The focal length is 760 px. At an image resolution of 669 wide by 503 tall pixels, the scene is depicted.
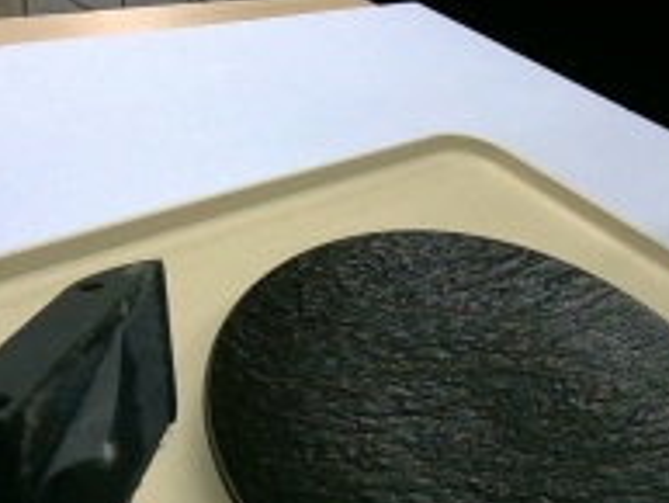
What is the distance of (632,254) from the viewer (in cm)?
41.7

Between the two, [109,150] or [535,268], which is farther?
[109,150]

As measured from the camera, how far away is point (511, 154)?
465 mm

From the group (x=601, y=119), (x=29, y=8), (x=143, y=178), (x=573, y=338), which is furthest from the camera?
(x=29, y=8)

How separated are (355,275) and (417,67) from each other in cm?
32.7

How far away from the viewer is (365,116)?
1.681ft

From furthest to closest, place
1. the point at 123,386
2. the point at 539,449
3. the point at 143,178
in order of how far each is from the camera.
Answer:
the point at 143,178 > the point at 539,449 > the point at 123,386

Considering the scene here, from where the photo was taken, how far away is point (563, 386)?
0.982 ft

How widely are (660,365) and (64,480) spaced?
0.29 meters

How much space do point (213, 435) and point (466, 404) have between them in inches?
3.89

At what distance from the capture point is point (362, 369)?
29.0 centimetres

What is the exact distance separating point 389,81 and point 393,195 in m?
0.17

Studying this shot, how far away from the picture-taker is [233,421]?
0.25 meters

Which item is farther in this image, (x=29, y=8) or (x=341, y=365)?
(x=29, y=8)

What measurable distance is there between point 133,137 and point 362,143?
0.453 feet

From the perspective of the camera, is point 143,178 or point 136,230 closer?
point 136,230

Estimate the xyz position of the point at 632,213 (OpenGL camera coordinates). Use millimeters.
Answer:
(188, 24, -461)

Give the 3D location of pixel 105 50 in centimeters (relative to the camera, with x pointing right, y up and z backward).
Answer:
(-15.5, 13.8, -52.9)

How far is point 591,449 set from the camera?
0.27 meters

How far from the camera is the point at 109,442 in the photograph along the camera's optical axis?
0.08m

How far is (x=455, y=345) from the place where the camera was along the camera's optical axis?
311 millimetres

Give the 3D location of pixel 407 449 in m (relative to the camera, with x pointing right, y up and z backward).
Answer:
(0.026, -0.069, -0.263)

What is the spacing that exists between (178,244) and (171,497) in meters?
0.14
